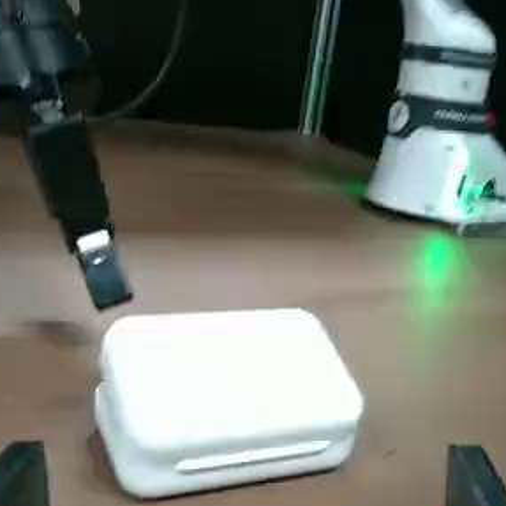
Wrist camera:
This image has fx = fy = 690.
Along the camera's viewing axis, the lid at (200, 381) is 0.29 meters out.
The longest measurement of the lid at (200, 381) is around 0.11 meters.
